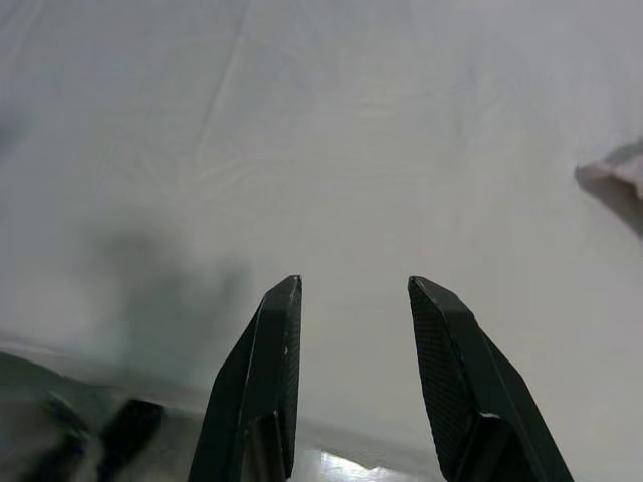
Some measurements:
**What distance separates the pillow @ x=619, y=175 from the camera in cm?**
Roughly 34.0 cm from the viewpoint.

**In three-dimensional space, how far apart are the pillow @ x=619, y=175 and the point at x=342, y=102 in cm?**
About 24.7 cm.

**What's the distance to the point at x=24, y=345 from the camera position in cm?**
It's about 31.6 cm away.

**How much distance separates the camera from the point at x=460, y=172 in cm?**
The point at x=460, y=172 sits about 35.6 cm away.

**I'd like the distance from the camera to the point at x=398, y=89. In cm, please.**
Roughly 39.3 cm from the viewpoint.

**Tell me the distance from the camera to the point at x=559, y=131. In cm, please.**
About 37.9 cm from the camera.

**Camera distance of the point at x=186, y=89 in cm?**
It's roughly 38.9 cm from the lens.

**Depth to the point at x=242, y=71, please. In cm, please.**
39.8 cm or so.

